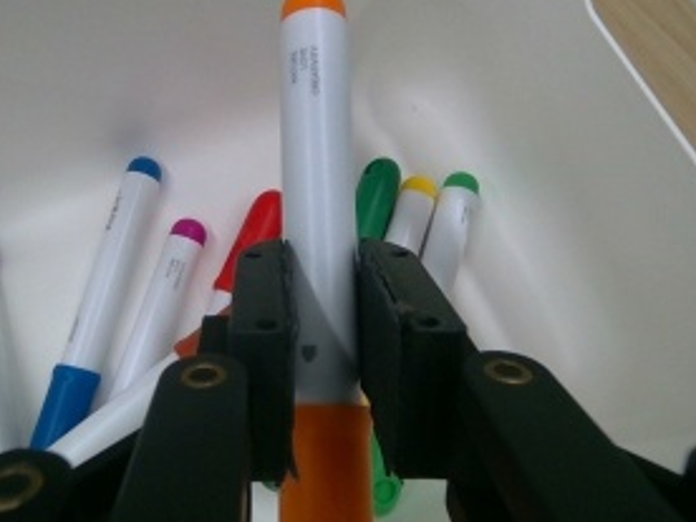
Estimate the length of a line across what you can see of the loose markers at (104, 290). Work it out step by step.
Real size ~ 11.0 cm
Opposite edges: (58, 437), (147, 158)
Size in the image = sqrt((147 - 58)**2 + (437 - 158)**2) = 293 px
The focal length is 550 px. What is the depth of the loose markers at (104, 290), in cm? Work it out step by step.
Depth = focal length * real size / size in the image = 550 * 11.0 / 293 = 20.6 cm
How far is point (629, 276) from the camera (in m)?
0.183
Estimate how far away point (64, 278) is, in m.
0.222
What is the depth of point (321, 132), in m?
0.100
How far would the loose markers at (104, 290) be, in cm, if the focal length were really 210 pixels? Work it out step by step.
Depth = focal length * real size / size in the image = 210 * 11.0 / 293 = 7.9 cm
